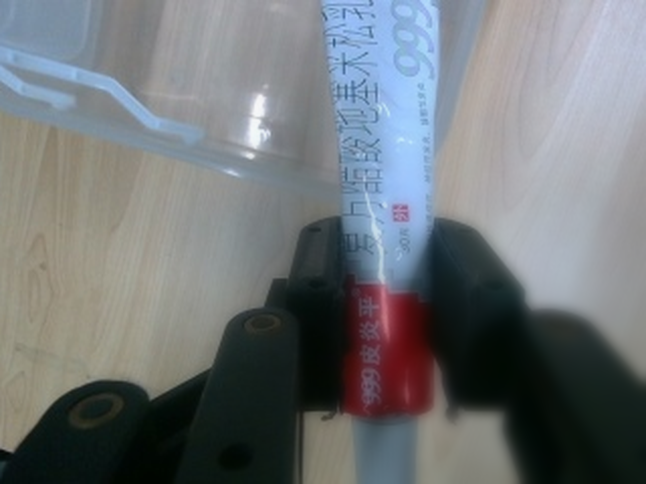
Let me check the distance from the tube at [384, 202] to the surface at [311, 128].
6 inches
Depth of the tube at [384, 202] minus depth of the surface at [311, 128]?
-6 inches
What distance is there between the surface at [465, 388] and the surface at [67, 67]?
12 inches
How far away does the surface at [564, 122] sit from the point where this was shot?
9 inches
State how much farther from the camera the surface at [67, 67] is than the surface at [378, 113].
7 inches
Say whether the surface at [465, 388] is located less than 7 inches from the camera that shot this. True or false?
True
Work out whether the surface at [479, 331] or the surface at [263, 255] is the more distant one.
The surface at [263, 255]
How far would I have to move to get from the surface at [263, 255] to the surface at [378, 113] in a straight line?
7 inches
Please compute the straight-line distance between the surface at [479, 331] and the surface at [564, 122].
8 inches
